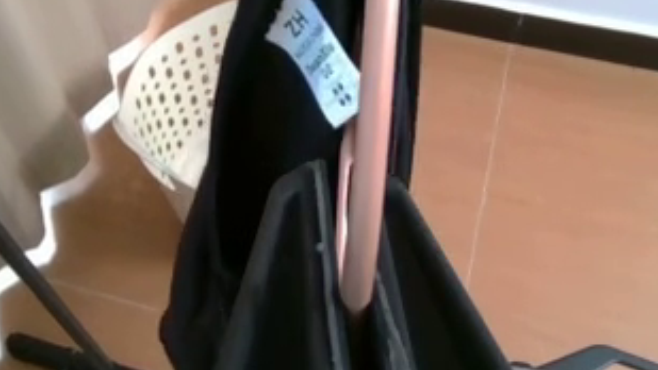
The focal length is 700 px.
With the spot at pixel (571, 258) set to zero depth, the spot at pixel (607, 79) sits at 0.23 metres.
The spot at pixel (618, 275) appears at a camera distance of 1.26 metres.
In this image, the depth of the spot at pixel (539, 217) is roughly 1.32 metres.
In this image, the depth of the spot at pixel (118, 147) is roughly 1.40 metres.
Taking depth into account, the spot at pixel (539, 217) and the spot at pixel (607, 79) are 0.39 metres apart.
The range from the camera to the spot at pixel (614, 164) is 1.39 metres.
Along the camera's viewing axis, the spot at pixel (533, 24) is 1.50 metres out.
